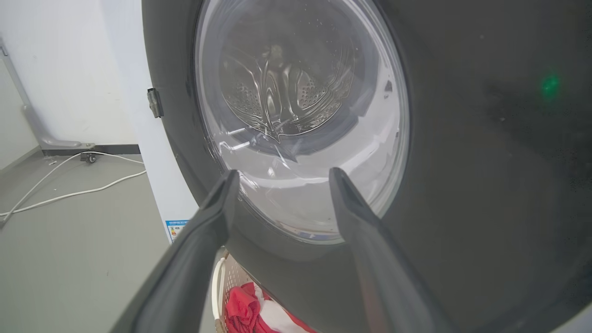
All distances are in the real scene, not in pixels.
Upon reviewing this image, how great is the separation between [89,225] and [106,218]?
0.05m

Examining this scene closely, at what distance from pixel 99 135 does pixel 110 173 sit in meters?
0.20

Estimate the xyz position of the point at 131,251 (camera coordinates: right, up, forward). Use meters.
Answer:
(-0.457, -0.258, 0.630)

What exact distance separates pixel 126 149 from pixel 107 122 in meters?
0.14

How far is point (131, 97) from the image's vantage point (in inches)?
15.13

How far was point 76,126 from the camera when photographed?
932 millimetres

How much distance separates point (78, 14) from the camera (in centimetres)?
73.7

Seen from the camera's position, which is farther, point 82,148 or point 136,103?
point 82,148

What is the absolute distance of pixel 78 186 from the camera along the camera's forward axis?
83.9cm

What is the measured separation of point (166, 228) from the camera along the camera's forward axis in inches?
21.90

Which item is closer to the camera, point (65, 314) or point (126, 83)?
point (126, 83)

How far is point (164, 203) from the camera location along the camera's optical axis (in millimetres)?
516

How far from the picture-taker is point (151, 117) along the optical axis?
0.41m

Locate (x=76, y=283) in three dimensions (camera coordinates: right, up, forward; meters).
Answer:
(-0.542, -0.310, 0.540)

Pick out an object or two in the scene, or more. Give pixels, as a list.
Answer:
- door [462,185]

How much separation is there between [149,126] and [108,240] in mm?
476

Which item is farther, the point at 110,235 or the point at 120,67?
the point at 110,235

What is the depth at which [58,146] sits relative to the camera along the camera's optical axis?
936 mm
